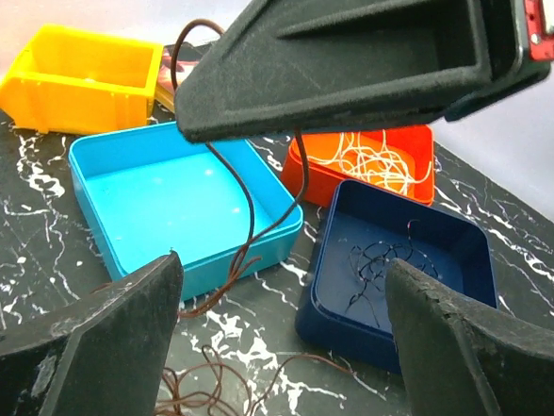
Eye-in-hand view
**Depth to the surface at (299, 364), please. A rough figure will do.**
approx. 364 millimetres

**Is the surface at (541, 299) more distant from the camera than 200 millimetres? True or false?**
true

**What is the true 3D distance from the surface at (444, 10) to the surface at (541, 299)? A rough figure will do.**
approx. 507 millimetres

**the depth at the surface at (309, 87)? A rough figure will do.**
approx. 109 millimetres

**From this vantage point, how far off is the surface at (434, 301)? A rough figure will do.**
approx. 100 millimetres

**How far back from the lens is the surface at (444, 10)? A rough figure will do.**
approx. 106 millimetres

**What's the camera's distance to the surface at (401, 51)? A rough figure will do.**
approx. 110 millimetres

